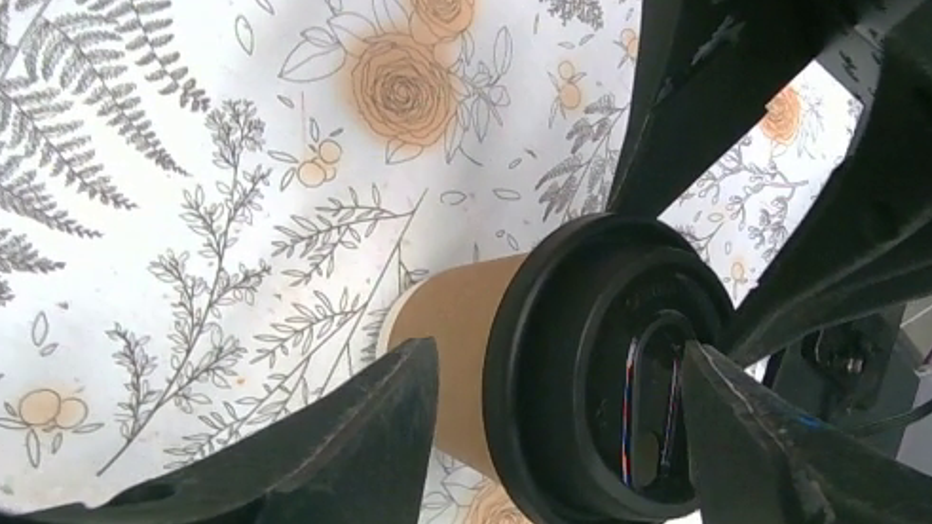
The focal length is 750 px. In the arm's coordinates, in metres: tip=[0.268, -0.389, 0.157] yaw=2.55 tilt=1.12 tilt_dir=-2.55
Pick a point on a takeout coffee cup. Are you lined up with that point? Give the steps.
Takeout coffee cup: pixel (562, 338)
Spot straight below the gripper: (488, 357)
Gap right in the image ≈ 0.013 m
Gap up in the image ≈ 0.004 m
Image right, in the arm's axes = (cos(yaw), sin(yaw)) = (cos(2.55), sin(2.55)) = (-0.830, 0.558)
Image up, in the arm's axes = (-sin(yaw), cos(yaw)) = (-0.558, -0.830)
Move = gap right × image right + gap up × image up = 0.013 × (-0.830, 0.558) + 0.004 × (-0.558, -0.830) = (-0.013, 0.004) m
Target = tip + move = (0.268, -0.389) + (-0.013, 0.004) = (0.255, -0.385) m
Distance to move = √((-0.013)² + 0.004²) = 0.014 m
Lined up (within 0.02 m)? 0.014 < 0.02, so yes
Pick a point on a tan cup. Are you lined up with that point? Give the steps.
Tan cup: pixel (452, 304)
Spot straight below the gripper: (488, 357)
Gap right in the image ≈ 0.017 m, after correcting for the viewing angle (in raw pixels, the point is left of the landing spot)
Gap up in the image ≈ 0.015 m
Image right, in the arm's axes = (cos(yaw), sin(yaw)) = (cos(2.55), sin(2.55)) = (-0.830, 0.558)
Image up, in the arm's axes = (-sin(yaw), cos(yaw)) = (-0.558, -0.830)
Move = gap right × image right + gap up × image up = 0.017 × (-0.830, 0.558) + 0.015 × (-0.558, -0.830) = (-0.022, -0.003) m
Target = tip + move = (0.268, -0.389) + (-0.022, -0.003) = (0.246, -0.392) m
Distance to move = √((-0.022)² + (-0.003)²) = 0.022 m
Lined up (within 0.02 m)? 0.022 ≥ 0.02, so no
